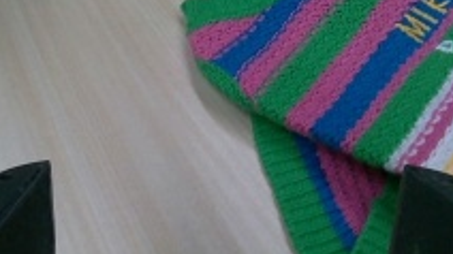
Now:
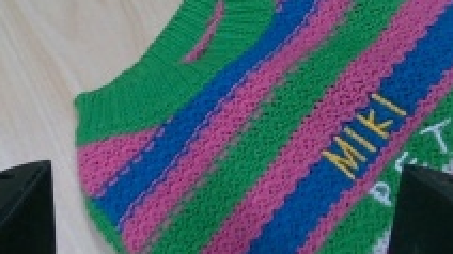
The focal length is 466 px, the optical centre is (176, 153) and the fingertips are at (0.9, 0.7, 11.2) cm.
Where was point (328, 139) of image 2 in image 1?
[399, 15]
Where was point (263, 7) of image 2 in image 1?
out of view
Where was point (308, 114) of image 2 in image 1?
out of view
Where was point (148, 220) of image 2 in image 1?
[260, 72]
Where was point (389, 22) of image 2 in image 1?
out of view
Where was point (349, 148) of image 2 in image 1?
[416, 21]
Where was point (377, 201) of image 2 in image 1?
[444, 52]
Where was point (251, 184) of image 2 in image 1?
[340, 50]
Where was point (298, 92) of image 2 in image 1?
out of view
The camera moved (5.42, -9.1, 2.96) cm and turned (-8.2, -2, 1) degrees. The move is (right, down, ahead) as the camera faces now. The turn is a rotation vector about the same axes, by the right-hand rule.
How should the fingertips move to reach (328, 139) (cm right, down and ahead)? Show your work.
Same point in image 1: (399, 15)
Lens distortion: small
With the camera's turn undone = (399, 15) rotated by (8.2, 2, -1) degrees = (430, -69)
Parallax in y = -69 - 139 = -208 px
Pixels from centre = -69 - 153 = -222 px
Depth = (focal length * move down - pixels from centre * move ahead) / parallax = (466 * (-9.1) - (-222) * 2.96) / (-208) = (-4240.6 - (-657.12)) / (-208) = -3583.48 / (-208) = 17.2 cm
Right of the camera = (x - centre x) * depth / focal length = (328 - 176) * 17.2 / 466 = 5.6 cm
Down from the camera = (y - centre y) * depth / focal length = (139 - 153) * 17.2 / 466 = -0.5 cm
From the fingertips = (right, down, depth) - fingertips = (5.6, -0.5, 17.2) - (0.9, 0.7, 11.2) = (4.7, -1.2, 6.0) cm
Between the fingers? no
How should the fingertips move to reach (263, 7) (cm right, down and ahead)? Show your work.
Same point in image 1: out of view, so can't triangulate
Estimated depth: about 20.3 cm
Right of the camera = (x - centre x) * depth / focal length = (263 - 176) * 20.3 / 466 = 3.8 cm
Down from the camera = (y - centre y) * depth / focal length = (7 - 153) * 20.3 / 466 = -6.4 cm
From the fingertips = (right, down, depth) - fingertips = (3.8, -6.4, 20.3) - (0.9, 0.7, 11.2) = (2.9, -7.1, 9.1) cm
Between the fingers? no
